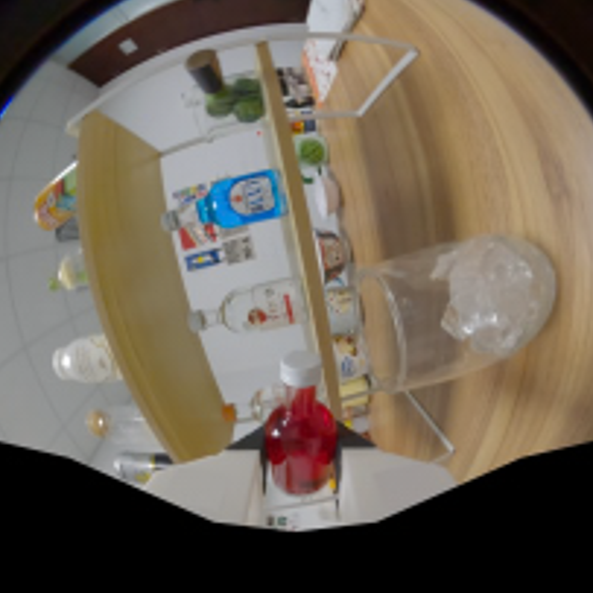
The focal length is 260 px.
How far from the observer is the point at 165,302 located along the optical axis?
10.91 inches

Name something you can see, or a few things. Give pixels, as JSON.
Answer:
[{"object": "red bottle", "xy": [302, 442]}, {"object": "ice-filled glass", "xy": [457, 322]}]

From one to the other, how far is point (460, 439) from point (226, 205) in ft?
1.185

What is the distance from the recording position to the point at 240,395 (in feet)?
5.926

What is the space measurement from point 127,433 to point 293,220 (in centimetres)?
28.5

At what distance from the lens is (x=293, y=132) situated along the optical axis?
53.9 centimetres

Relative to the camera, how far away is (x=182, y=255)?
1.912 m

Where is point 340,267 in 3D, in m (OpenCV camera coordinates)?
(0.100, -0.067, 0.578)

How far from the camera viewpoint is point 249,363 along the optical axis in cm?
217.5

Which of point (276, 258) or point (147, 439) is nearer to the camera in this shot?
point (147, 439)

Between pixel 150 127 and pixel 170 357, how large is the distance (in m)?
2.393

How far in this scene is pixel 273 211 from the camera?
0.180 meters

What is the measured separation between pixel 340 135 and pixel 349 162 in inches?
2.63

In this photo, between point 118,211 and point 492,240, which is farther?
point 118,211

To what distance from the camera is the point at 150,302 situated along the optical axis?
241 millimetres

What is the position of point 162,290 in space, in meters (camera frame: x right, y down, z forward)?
(-0.160, -0.008, 0.274)

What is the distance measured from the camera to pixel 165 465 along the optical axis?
235mm

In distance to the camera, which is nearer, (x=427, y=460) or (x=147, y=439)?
(x=147, y=439)
